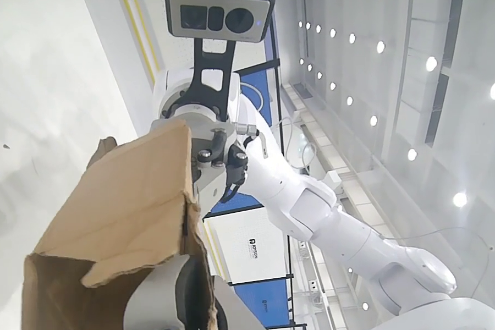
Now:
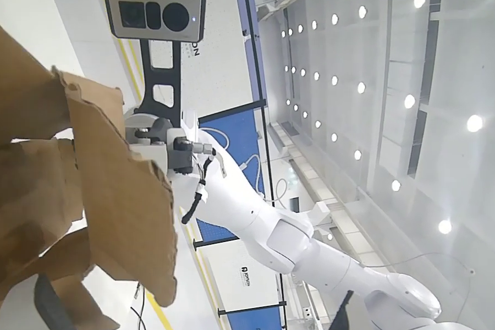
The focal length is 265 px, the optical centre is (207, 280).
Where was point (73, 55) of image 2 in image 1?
[89, 18]
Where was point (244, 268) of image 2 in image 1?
[252, 240]
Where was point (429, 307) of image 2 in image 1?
[445, 282]
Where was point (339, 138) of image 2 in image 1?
[354, 102]
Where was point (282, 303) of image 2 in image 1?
[289, 276]
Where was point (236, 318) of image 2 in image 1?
[243, 290]
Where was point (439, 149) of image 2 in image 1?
[460, 116]
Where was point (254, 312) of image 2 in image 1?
[261, 284]
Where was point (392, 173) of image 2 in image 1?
[409, 141]
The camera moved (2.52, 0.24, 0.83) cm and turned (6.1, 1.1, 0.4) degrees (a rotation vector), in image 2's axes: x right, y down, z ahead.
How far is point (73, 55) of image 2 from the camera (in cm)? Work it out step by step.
Match in image 1: (89, 18)
Lens distortion: too large to triangulate
Depth by eye ~ 45.6 cm
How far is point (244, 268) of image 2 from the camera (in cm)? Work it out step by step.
Match in image 1: (252, 240)
Lens distortion: small
Without the rotation = (252, 240) rotated by (-6.1, -1.1, -0.4) degrees = (246, 268)
Disparity in x = 246 - 244 = 2 px, too small to triangulate
Depth by eye ~ 380.5 cm
